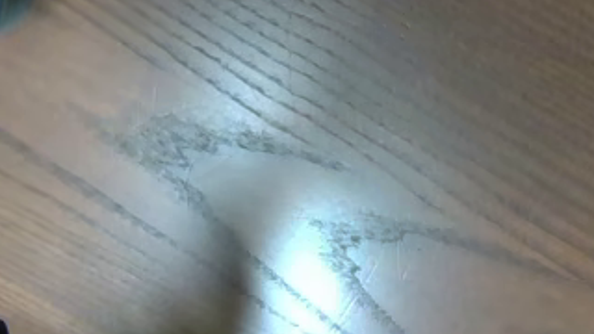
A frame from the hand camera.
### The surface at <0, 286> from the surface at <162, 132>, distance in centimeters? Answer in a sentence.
The direct distance between the surface at <0, 286> and the surface at <162, 132> works out to 13.4 centimeters.

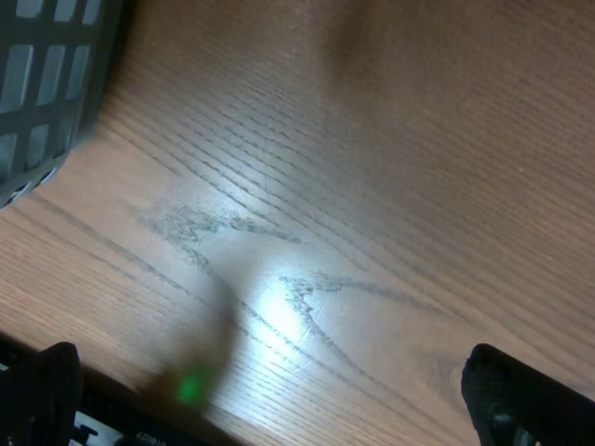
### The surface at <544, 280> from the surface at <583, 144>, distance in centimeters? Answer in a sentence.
The direct distance between the surface at <544, 280> and the surface at <583, 144> works out to 8.3 centimeters.

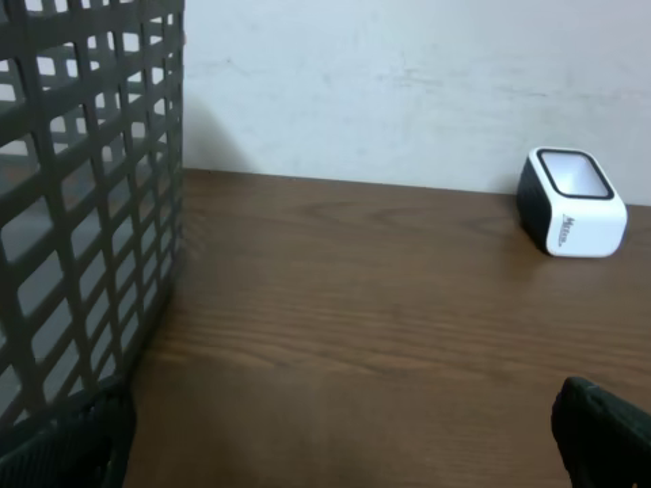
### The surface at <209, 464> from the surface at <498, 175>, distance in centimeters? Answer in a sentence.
The direct distance between the surface at <209, 464> and the surface at <498, 175> works out to 51.9 centimeters.

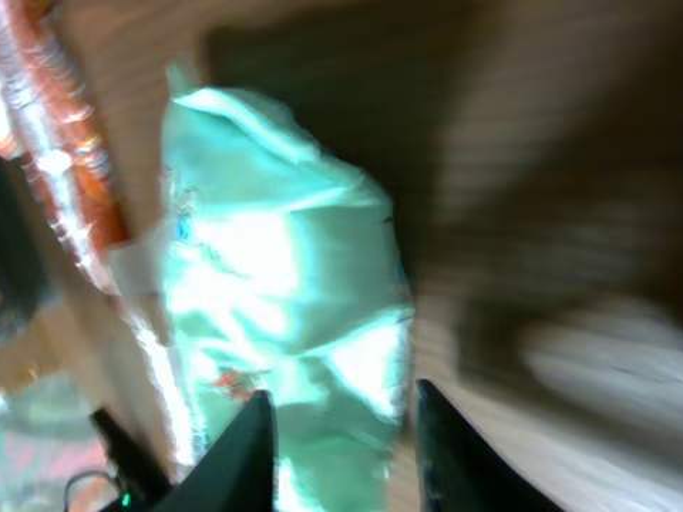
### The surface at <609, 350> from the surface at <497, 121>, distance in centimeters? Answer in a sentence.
The direct distance between the surface at <609, 350> and the surface at <497, 121> works out to 4.0 centimeters.

